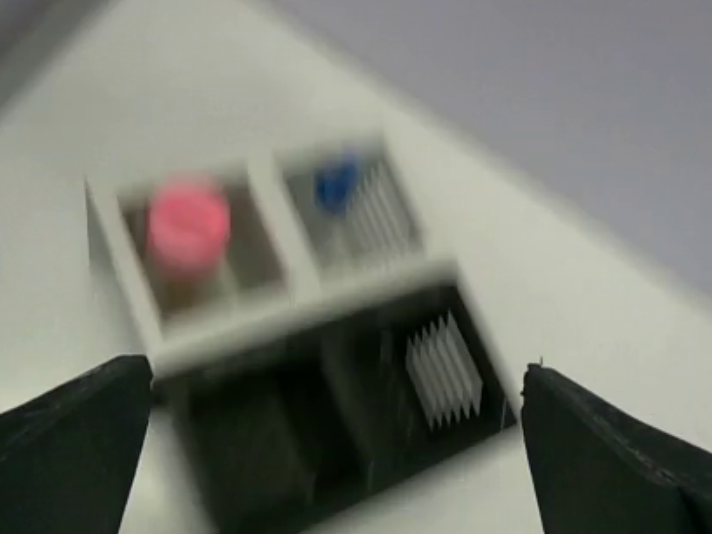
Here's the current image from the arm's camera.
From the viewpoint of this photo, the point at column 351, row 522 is 468 mm away.
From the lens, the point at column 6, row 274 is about 448 mm away.
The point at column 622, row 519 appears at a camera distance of 90 mm.
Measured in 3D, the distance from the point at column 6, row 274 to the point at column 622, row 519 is 447 mm.
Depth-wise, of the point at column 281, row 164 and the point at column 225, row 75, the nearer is the point at column 281, row 164.
